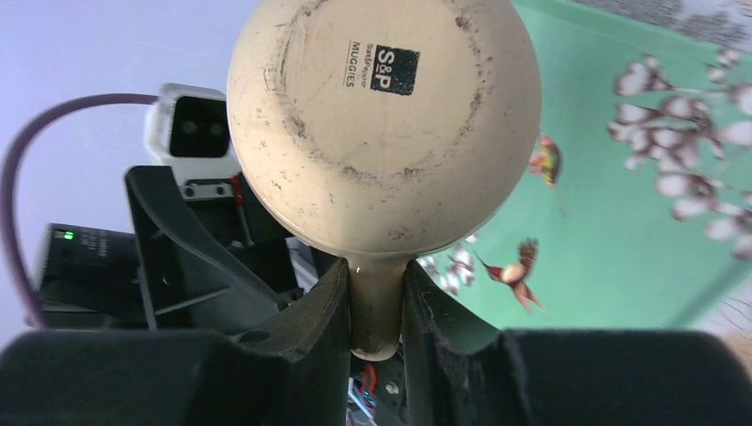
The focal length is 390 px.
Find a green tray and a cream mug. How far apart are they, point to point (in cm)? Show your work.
Green tray: pixel (633, 270), depth ~ 26.3 cm
Cream mug: pixel (385, 88), depth ~ 9.0 cm
Offset in the image plane ~ 18.7 cm
Depth offset = 26.3 - 9.0 = 17.3 cm
Straight-line distance = sqrt(offset in the image plane**2 + depth offset**2) = sqrt(18.7**2 + 17.3**2) = 25.5 cm
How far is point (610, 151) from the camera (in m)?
0.275
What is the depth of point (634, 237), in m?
0.263
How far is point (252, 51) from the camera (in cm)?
9.4
